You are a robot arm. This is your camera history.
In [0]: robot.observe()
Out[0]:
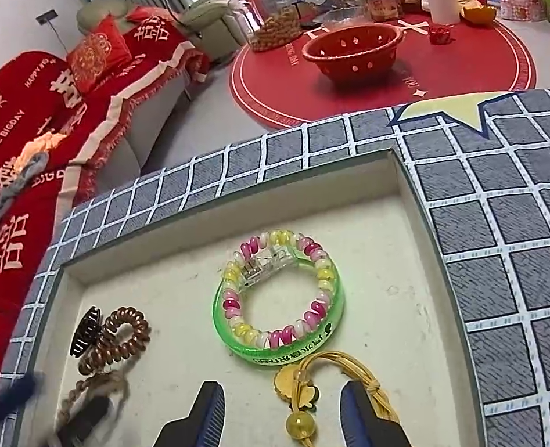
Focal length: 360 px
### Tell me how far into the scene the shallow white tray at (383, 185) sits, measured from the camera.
8.7 inches

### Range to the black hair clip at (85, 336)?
8.9 inches

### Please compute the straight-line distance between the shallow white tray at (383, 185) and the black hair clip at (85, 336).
9.2 inches

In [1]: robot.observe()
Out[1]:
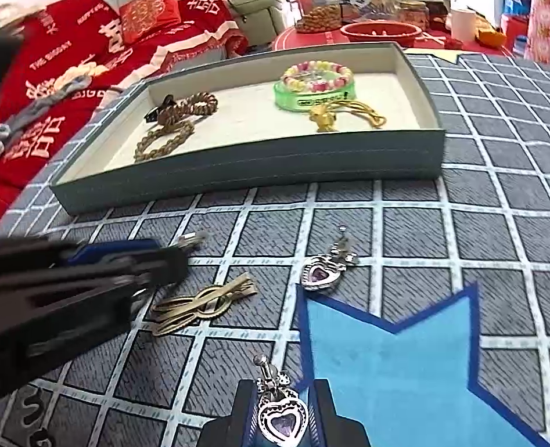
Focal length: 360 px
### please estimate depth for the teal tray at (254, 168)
8.8 inches

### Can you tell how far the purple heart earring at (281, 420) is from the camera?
4.4 inches

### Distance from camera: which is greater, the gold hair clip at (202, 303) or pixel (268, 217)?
Pixel (268, 217)

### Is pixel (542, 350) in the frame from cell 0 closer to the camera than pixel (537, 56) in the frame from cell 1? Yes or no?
Yes

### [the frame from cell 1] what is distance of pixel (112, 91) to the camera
44.1 inches

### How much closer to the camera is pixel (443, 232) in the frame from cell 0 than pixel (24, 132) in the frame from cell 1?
31.5 inches

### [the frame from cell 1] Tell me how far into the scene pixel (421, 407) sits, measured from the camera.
4.4 inches

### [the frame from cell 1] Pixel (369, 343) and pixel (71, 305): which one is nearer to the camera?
Pixel (71, 305)

